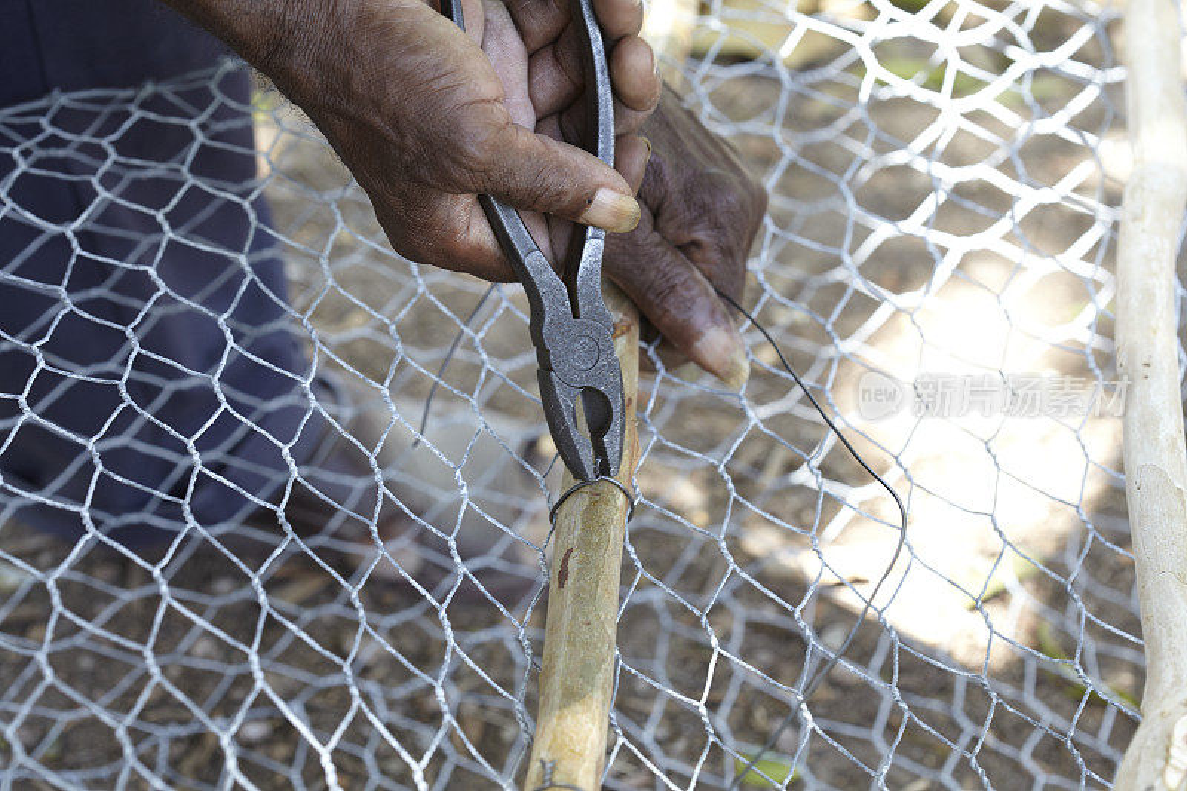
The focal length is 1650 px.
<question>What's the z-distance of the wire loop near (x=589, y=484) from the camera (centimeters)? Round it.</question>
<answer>66cm</answer>
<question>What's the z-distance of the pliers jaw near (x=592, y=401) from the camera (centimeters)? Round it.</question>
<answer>67cm</answer>
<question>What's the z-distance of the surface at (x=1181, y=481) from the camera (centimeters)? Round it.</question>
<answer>68cm</answer>
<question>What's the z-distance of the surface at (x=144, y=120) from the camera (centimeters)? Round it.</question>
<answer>87cm</answer>
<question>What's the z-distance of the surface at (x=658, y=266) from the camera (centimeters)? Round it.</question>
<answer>75cm</answer>
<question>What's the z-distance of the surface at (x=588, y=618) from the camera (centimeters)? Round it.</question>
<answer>63cm</answer>
